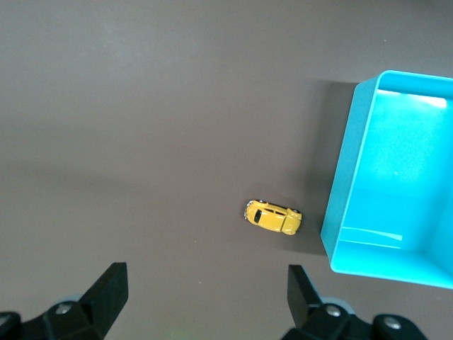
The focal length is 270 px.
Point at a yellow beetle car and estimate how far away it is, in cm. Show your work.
Pixel: (274, 217)
Opposite edges: (245, 209), (299, 224)
Apparent span = sqrt((299 - 245)**2 + (224 - 209)**2) = 56 px
Physical span ~ 10.8 cm
Depth = focal length * physical span / apparent span = 270 * 10.8 / 56 = 52.1 cm
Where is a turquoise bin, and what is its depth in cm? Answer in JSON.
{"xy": [387, 227], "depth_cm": 53.4}
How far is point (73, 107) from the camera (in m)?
0.51
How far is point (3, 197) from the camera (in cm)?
56.3
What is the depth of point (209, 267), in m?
0.58
